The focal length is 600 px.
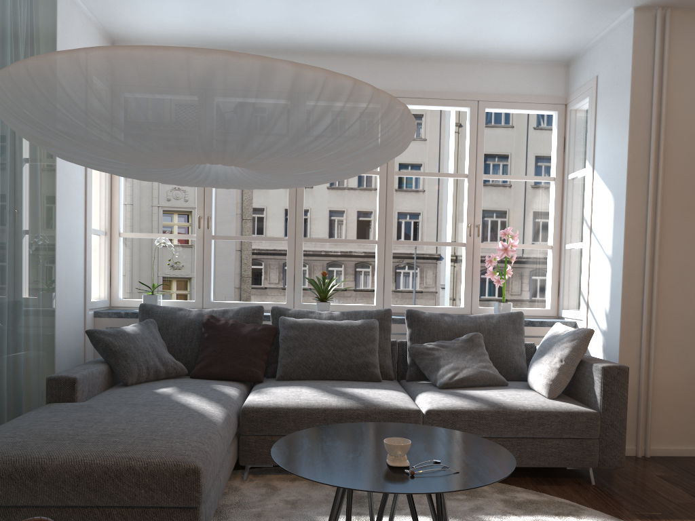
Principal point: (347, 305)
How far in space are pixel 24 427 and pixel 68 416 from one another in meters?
0.22

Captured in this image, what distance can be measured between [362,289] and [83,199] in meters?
54.9

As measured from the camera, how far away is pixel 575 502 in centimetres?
297

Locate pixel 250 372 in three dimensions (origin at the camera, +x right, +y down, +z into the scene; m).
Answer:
(-0.60, 0.41, 3.67)

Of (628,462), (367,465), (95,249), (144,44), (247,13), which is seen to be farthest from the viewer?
(95,249)

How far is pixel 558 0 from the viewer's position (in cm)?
362

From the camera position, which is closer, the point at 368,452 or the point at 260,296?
the point at 368,452

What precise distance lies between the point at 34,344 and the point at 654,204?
3.77 meters

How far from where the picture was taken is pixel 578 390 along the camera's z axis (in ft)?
11.3

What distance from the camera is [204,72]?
4.99 feet

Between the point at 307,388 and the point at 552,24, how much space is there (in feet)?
9.38

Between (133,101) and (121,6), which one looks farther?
(121,6)

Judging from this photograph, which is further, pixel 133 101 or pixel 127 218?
pixel 127 218

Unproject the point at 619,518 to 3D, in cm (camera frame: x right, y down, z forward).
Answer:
(126, 98, 277)

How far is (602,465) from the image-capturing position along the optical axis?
322cm

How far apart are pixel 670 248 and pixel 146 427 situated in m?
3.26

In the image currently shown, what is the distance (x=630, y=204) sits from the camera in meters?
3.75

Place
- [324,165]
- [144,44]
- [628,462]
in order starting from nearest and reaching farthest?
[324,165]
[628,462]
[144,44]

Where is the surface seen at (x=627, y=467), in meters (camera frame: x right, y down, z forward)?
(1.67, 0.96, 3.57)

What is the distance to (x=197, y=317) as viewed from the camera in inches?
155

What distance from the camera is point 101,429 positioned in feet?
7.94

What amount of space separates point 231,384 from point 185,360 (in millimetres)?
426

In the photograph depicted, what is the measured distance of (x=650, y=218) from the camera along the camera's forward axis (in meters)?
3.72
